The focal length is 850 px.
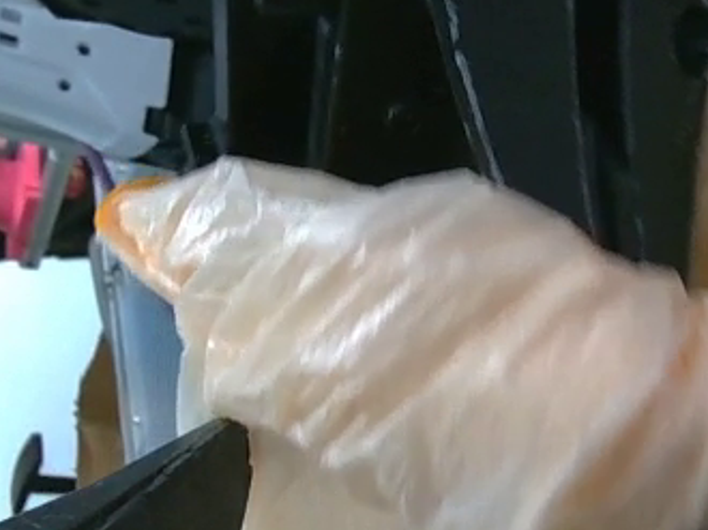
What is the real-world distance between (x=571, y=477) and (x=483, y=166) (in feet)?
0.123

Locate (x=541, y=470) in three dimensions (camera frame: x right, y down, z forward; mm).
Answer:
(21, 23, 90)

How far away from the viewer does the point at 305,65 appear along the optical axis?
0.429ft

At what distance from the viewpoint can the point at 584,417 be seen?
8.9cm

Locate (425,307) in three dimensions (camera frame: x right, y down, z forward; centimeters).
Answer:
(0.8, 0.5, 9.7)

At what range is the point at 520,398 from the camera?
0.092 m

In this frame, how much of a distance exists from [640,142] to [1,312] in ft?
7.982

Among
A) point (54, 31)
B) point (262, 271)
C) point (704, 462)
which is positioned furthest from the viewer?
point (54, 31)

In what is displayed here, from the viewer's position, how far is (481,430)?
93mm

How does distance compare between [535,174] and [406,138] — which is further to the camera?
[406,138]

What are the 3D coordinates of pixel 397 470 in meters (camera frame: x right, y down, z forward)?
(0.005, 0.024, 0.096)

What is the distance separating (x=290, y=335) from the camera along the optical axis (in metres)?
0.106

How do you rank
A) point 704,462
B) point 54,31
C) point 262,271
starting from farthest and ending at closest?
point 54,31
point 262,271
point 704,462

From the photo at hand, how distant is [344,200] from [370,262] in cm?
1.2

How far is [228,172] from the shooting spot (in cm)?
12.2

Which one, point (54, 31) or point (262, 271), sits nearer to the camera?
point (262, 271)

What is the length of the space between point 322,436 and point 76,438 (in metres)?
1.801

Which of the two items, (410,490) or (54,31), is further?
(54,31)

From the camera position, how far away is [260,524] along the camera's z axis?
0.147 meters

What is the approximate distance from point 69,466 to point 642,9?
5.994 ft

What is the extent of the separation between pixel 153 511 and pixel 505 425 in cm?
5.2

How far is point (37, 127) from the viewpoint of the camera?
0.418 metres

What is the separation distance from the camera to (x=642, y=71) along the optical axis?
10.0 cm
